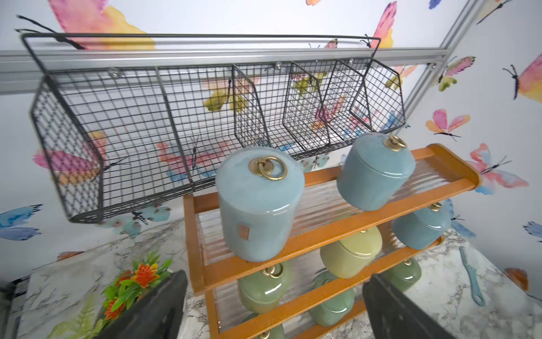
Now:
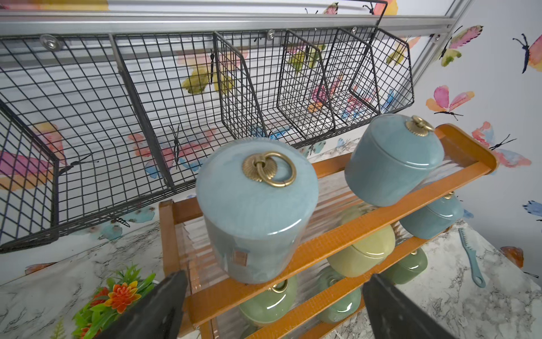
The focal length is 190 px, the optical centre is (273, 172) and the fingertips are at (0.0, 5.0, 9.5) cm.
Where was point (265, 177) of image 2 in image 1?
[264, 173]
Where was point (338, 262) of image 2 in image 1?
[332, 262]
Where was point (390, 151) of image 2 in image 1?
[370, 163]
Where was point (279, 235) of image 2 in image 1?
[273, 214]
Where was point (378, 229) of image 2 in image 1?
[364, 229]
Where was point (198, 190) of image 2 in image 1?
[216, 181]
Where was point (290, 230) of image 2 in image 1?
[282, 213]
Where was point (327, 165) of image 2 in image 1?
[321, 174]
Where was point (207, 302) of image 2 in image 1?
[216, 272]
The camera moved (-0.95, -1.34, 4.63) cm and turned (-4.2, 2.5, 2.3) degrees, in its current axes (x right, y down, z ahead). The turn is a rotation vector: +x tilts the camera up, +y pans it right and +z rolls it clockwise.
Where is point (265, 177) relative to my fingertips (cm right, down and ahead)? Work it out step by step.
Same point in image 1: (264, 173)
Lens distortion: small
Without the rotation = (264, 173) rotated by (4.2, -2.5, -2.3) degrees = (255, 160)
Shift in y = 160 - 177 = -17 px
Pixels from centre = 160 - 172 = -12 px
Depth = (focal length * move down - pixels from centre * move ahead) / shift = (190 * (-1.34) - (-12) * 4.63) / (-17) = (-254.6 - (-55.56)) / (-17) = -199.04 / (-17) = 11.7 cm
Right of the camera = (x - centre x) * depth / focal length = (265 - 273) * 11.7 / 190 = -0.5 cm
Down from the camera = (y - centre y) * depth / focal length = (177 - 172) * 11.7 / 190 = 0.3 cm
Offset = (right, down, depth) - fingertips = (-0.5, 0.3, 11.7) - (0.0, 5.0, 9.5) = (-0.5, -4.7, 2.2) cm
Between the fingers? no
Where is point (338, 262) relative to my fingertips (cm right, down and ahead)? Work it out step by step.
Same point in image 1: (332, 262)
Lens distortion: small
Without the rotation = (332, 262) rotated by (4.2, -2.5, -2.3) degrees = (325, 242)
Shift in y = 242 - 262 = -20 px
Pixels from centre = 242 - 172 = 70 px
Depth = (focal length * move down - pixels from centre * move ahead) / shift = (190 * (-1.34) - 70 * 4.63) / (-20) = (-254.6 - 324.1) / (-20) = -578.7 / (-20) = 28.9 cm
Right of the camera ≈ 9.8 cm
Down from the camera ≈ 12.7 cm
Offset = (right, down, depth) - fingertips = (9.8, 12.7, 28.9) - (0.0, 5.0, 9.5) = (9.8, 7.7, 19.4) cm
Between the fingers? no
